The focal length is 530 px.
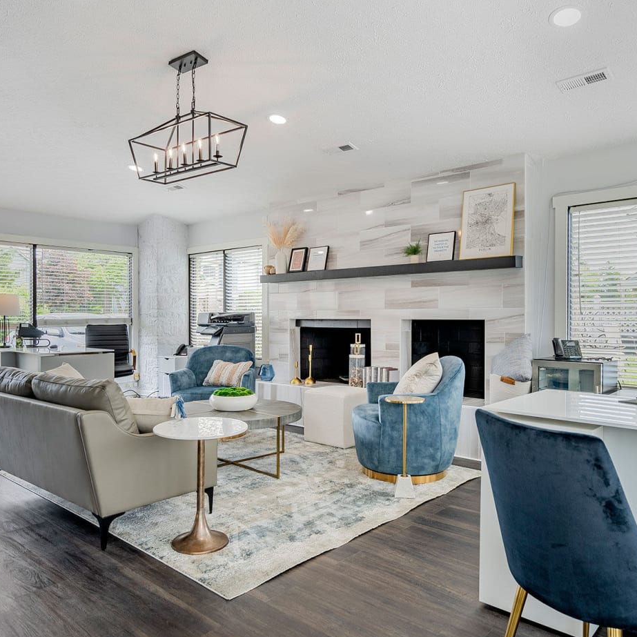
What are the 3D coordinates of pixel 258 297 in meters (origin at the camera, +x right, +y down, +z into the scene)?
(-0.81, -0.28, 7.08)

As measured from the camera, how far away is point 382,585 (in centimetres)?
239

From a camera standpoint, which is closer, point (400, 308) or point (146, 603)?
point (146, 603)

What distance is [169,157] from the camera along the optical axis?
381 centimetres

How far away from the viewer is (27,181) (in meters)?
5.53

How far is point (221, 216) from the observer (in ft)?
24.1

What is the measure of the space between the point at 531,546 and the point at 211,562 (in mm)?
1669

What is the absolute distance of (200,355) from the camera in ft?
19.3

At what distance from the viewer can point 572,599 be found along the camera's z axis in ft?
4.56

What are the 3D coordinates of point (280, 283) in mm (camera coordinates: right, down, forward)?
(-457, -423, 6359)

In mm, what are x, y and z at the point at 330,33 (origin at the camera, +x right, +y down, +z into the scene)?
(62, -1433, 2660)

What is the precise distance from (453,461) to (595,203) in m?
2.43

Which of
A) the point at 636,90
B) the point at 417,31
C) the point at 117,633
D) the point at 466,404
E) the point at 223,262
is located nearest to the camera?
the point at 117,633

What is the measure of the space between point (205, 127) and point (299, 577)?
3108 mm

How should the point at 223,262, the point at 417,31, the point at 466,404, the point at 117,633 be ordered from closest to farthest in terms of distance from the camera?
the point at 117,633 < the point at 417,31 < the point at 466,404 < the point at 223,262

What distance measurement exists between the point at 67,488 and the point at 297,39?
8.85ft

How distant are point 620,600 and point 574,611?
13 centimetres

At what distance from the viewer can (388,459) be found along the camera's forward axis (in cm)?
378

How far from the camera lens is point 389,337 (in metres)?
5.32

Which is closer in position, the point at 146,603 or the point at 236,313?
the point at 146,603

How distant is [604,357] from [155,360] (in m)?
5.68

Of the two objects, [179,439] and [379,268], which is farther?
[379,268]

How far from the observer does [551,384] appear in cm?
419
